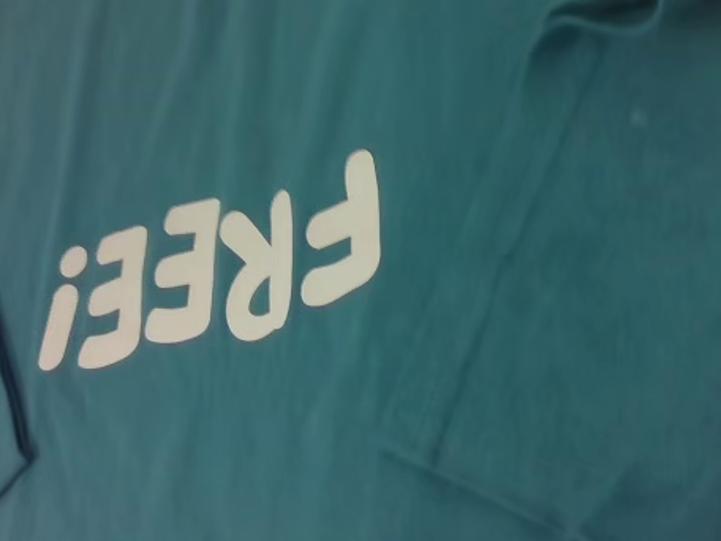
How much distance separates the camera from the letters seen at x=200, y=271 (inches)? 13.9 in.
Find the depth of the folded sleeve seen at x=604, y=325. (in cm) 24.1 cm.
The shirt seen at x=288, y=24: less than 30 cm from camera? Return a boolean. False
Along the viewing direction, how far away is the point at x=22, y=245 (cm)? 43.6 cm.
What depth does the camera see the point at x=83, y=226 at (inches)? 16.1 in.
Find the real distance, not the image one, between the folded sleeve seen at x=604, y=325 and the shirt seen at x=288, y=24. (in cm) 18.1 cm.
